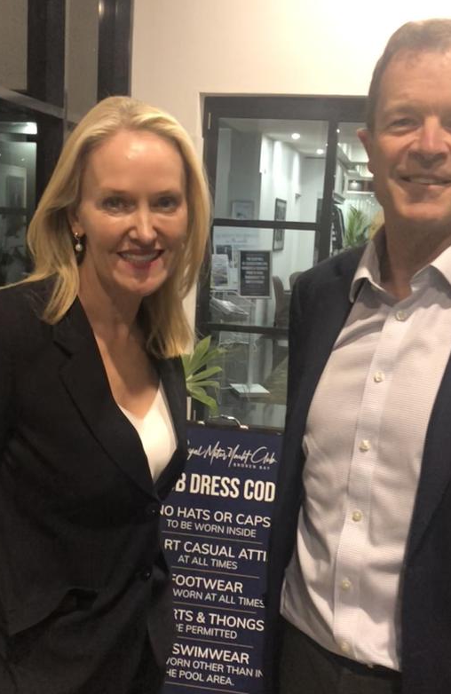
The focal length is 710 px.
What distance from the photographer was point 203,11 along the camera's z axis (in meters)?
3.24

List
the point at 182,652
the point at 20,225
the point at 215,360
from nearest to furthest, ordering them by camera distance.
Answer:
the point at 182,652
the point at 20,225
the point at 215,360

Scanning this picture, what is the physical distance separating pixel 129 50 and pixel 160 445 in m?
2.51

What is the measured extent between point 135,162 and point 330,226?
2.27 meters

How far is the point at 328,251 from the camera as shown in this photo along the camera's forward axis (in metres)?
3.48

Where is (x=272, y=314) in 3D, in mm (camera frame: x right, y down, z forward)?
(241, -166, 3639)

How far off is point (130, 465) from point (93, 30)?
9.12ft

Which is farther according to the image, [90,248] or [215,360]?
[215,360]

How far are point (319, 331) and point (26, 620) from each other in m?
0.73

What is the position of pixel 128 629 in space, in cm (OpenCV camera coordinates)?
(-19, 54, 133)

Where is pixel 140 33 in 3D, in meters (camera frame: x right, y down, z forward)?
(-0.39, -1.44, 3.32)

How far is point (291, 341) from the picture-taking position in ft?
4.84

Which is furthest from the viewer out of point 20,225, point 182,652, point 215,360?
point 215,360

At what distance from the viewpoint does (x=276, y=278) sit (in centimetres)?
360

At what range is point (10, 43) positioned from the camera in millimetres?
2868

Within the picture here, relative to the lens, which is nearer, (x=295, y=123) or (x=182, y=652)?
(x=182, y=652)

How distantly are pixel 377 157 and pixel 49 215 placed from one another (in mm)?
622

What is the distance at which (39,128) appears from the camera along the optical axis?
313cm

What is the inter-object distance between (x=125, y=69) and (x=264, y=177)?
82 cm

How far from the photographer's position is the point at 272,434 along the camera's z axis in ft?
7.65

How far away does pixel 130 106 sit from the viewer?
4.43 feet

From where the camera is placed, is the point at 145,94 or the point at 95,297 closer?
the point at 95,297

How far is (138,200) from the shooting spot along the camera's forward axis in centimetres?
132
